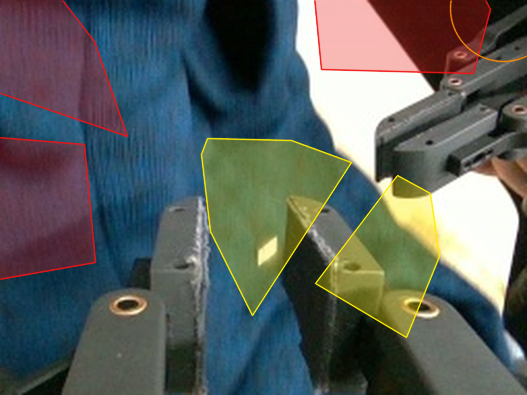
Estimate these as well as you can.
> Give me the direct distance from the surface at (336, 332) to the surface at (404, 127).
117 mm
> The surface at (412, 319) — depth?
70 mm
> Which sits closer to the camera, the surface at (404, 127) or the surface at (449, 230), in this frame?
the surface at (404, 127)
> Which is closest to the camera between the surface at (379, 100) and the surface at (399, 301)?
the surface at (399, 301)
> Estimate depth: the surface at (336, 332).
78 mm
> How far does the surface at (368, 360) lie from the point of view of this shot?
77 mm
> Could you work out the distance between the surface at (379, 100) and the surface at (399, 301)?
289 mm
